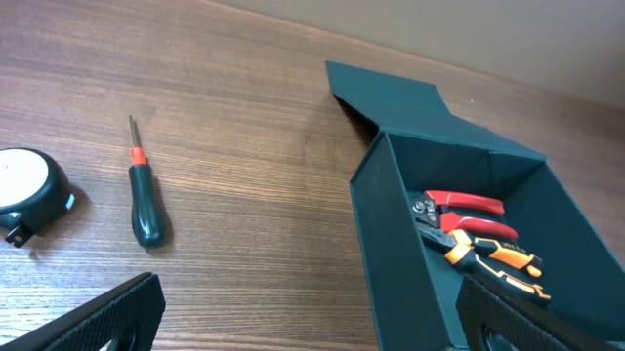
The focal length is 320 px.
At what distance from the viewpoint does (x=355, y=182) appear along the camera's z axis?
32.8 cm

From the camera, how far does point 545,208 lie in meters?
0.322

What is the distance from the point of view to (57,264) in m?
0.214

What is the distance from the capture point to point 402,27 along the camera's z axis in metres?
0.563

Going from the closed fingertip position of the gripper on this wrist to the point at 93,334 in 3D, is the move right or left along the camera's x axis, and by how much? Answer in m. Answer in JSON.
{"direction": "left", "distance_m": 0.046}

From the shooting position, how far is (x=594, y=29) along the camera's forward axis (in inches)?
22.91

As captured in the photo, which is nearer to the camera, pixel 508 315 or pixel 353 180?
pixel 508 315

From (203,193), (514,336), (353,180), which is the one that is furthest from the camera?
(353,180)

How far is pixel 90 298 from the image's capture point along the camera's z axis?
0.207 m

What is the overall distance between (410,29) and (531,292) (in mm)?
465

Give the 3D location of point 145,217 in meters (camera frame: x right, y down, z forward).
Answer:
(-0.123, 0.031, 0.232)

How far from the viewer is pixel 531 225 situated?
335 mm

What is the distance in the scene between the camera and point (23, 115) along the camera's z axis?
28.1cm

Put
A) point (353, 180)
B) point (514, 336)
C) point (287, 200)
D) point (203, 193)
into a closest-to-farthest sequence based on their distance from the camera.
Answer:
point (514, 336) → point (203, 193) → point (287, 200) → point (353, 180)

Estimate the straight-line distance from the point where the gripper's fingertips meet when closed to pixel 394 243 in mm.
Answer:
162

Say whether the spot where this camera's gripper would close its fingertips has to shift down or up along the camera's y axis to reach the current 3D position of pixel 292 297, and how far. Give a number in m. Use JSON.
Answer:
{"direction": "down", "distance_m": 0.061}

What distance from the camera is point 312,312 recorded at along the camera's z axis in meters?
0.243

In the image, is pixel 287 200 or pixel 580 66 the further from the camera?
pixel 580 66

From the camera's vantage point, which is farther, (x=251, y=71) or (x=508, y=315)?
(x=251, y=71)

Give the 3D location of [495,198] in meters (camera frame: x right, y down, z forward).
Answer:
(0.219, 0.026, 0.376)

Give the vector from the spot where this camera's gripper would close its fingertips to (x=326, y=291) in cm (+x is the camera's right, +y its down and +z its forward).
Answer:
(1.3, 6.0, 16.2)

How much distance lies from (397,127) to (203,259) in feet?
0.668

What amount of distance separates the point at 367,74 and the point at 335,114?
13.3 centimetres

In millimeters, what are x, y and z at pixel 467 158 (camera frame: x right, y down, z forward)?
(159, -18, 324)

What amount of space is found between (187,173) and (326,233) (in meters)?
0.140

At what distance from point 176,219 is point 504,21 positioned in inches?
24.80

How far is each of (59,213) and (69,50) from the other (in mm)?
224
